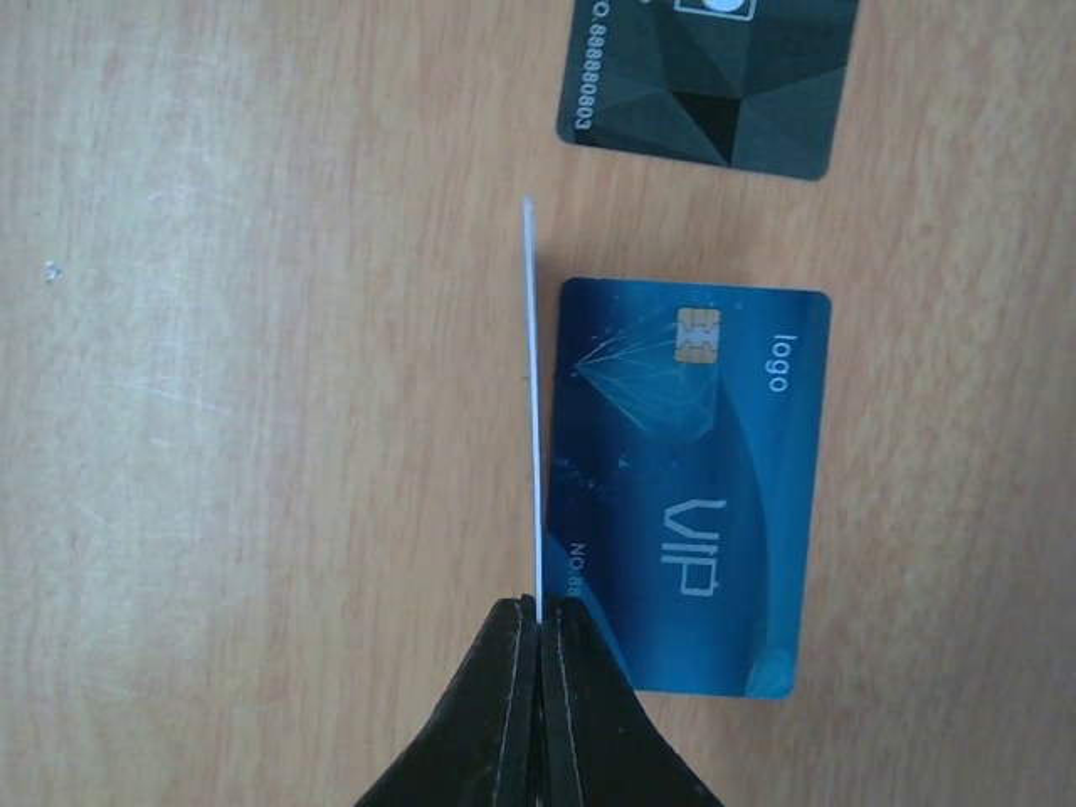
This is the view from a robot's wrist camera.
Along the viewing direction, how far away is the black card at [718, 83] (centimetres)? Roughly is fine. 13 centimetres
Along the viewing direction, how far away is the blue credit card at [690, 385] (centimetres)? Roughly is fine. 13 centimetres
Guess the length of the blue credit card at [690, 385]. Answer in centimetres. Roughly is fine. 8 centimetres
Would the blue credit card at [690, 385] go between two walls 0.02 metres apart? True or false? false
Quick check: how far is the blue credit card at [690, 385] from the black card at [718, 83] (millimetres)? 59 millimetres
